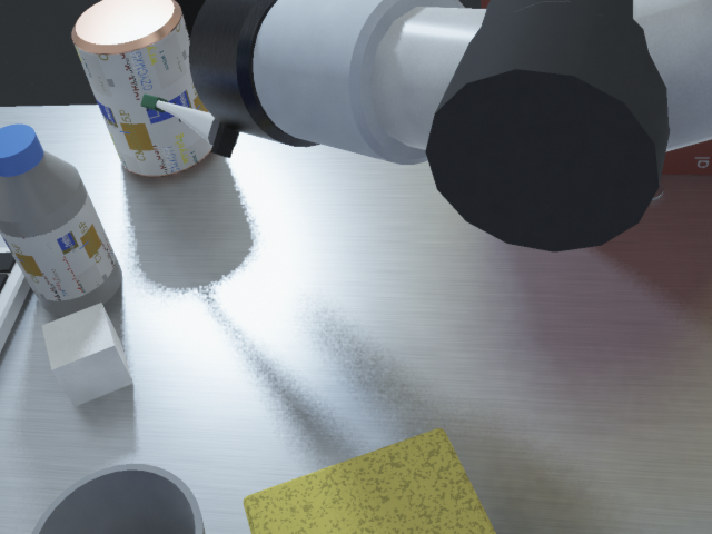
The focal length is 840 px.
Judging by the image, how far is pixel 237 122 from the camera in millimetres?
412

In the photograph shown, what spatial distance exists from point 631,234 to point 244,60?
26.9cm

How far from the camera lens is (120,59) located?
0.528 metres

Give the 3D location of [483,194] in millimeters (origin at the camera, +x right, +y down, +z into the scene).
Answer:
(43, -25, 284)

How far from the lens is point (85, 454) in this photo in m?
0.446

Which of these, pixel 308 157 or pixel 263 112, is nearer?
pixel 263 112

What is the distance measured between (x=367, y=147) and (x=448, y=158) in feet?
0.230

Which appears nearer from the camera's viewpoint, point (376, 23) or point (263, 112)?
point (376, 23)

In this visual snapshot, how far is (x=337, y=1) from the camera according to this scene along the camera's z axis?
34.4cm

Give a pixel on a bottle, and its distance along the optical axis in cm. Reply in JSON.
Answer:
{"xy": [49, 223], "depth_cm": 46.5}

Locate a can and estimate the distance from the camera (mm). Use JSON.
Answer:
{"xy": [136, 66], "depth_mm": 533}

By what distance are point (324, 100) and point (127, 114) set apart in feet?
0.860

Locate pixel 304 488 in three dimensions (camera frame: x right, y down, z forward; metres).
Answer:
(-0.023, 0.100, 0.377)

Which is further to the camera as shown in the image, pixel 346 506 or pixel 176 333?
pixel 176 333

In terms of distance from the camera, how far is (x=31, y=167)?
45.4 cm

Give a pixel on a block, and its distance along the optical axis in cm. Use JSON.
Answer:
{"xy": [86, 355], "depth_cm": 44.8}

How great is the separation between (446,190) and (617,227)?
57 millimetres

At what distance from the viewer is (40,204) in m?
0.459

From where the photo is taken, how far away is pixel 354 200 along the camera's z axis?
1.850 feet

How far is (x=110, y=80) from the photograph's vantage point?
0.541 meters
